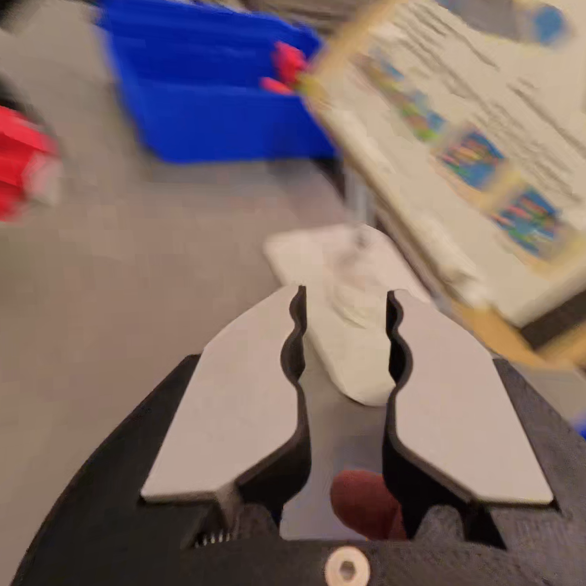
### Is the surface at x=505, y=159 in front of the surface at x=572, y=402, as seen from the camera?
[A] Yes
[B] No
A

### Please tell me the depth of the surface at x=303, y=440 as seen from the camera.
[A] 15.7 centimeters
[B] 33.7 centimeters
[C] 7.3 centimeters
[D] 3.4 centimeters
C

### Tell me how far into the scene the surface at x=358, y=189 sits, measured from the camera.
[A] 54.8 centimeters
[B] 26.8 centimeters
[C] 18.8 centimeters
[D] 38.3 centimeters
D

### What is the depth value of the surface at x=335, y=256?
[A] 46.4 centimeters
[B] 476.3 centimeters
[C] 219.2 centimeters
[D] 100.9 centimeters
A

### What's the distance from my viewpoint to the surface at x=2, y=237?
[A] 39.6 centimeters
[B] 58.7 centimeters
A

